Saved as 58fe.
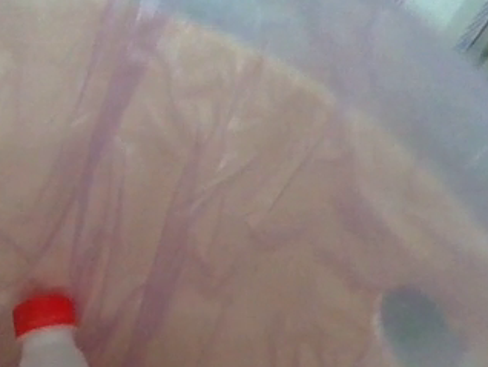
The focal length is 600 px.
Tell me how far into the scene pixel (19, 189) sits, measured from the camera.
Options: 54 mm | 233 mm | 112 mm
233 mm

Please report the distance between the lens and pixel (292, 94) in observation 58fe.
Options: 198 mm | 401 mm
198 mm

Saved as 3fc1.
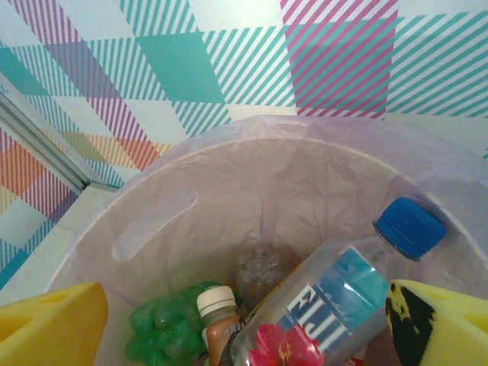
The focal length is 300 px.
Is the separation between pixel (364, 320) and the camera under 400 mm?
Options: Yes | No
Yes

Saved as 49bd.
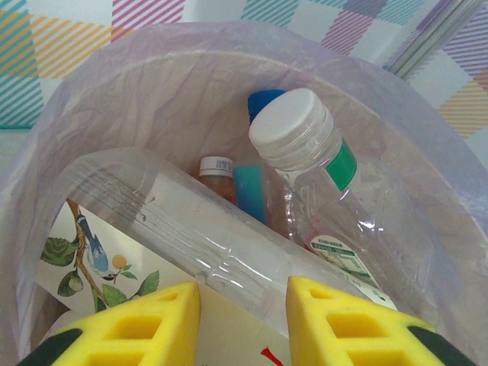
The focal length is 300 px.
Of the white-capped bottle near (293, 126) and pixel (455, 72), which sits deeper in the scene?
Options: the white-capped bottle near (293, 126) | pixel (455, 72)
pixel (455, 72)

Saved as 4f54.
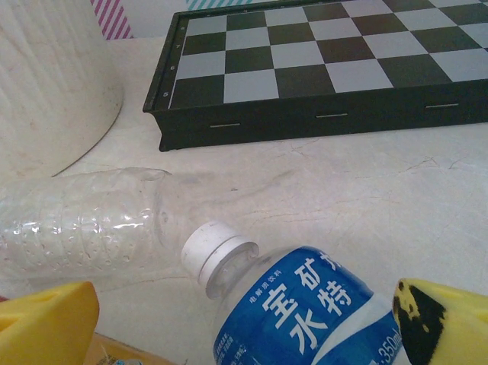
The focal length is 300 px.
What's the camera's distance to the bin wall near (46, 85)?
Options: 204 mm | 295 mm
204 mm

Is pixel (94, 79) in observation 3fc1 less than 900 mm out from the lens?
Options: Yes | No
Yes

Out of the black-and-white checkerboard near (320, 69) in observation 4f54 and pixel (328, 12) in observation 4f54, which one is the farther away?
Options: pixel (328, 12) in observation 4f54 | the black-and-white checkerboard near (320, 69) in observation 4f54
pixel (328, 12) in observation 4f54

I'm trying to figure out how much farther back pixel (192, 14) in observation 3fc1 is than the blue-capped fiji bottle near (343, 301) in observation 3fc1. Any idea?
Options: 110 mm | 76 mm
110 mm

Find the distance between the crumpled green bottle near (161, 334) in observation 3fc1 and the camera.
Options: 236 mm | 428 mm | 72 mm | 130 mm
236 mm

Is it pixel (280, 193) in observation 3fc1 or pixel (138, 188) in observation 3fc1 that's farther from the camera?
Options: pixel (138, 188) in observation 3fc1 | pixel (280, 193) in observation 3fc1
pixel (280, 193) in observation 3fc1

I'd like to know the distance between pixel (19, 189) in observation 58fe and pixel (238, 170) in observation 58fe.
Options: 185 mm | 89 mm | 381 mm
89 mm

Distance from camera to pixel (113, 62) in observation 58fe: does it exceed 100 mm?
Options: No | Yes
Yes

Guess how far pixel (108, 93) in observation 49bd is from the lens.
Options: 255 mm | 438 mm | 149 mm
149 mm

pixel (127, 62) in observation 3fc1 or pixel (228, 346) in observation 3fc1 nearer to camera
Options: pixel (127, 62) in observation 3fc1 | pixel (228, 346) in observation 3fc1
pixel (228, 346) in observation 3fc1

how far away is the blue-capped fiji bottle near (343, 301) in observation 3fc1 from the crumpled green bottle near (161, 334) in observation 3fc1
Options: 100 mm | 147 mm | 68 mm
147 mm

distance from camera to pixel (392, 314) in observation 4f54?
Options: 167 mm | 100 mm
100 mm

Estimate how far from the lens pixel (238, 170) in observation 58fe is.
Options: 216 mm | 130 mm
216 mm

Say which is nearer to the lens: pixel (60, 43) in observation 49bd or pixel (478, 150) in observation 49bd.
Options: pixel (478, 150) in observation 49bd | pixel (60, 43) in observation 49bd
pixel (60, 43) in observation 49bd

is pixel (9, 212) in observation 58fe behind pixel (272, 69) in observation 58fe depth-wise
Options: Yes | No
Yes

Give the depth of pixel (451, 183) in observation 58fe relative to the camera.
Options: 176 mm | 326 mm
176 mm

